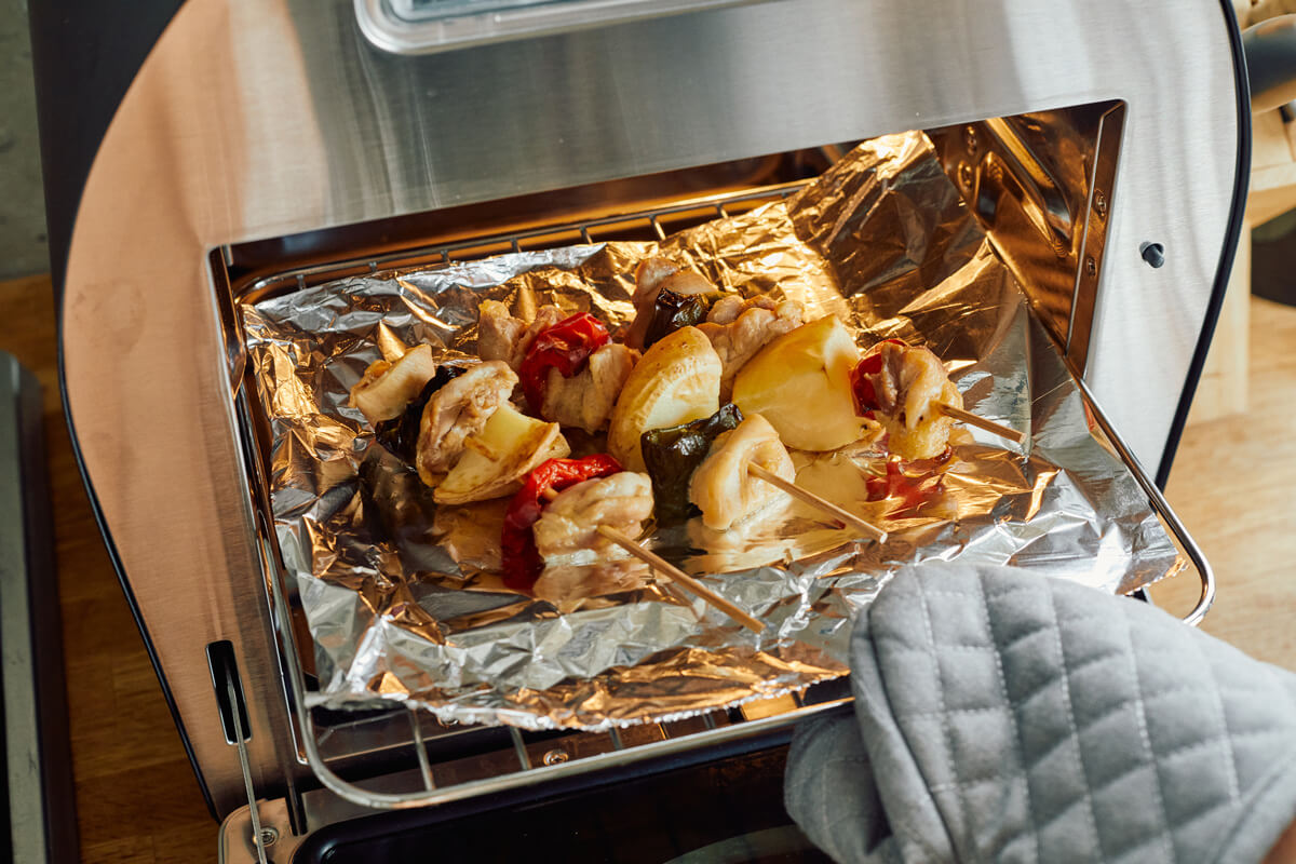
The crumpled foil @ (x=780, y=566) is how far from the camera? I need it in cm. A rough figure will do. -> It's roughly 57 cm from the lens.
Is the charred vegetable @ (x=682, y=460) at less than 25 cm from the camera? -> Nope
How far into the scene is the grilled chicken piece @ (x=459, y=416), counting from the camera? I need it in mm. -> Estimated at 599 mm.
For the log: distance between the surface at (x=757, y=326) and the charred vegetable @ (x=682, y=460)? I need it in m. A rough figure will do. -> About 0.07 m.
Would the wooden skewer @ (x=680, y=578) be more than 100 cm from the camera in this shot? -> Nope
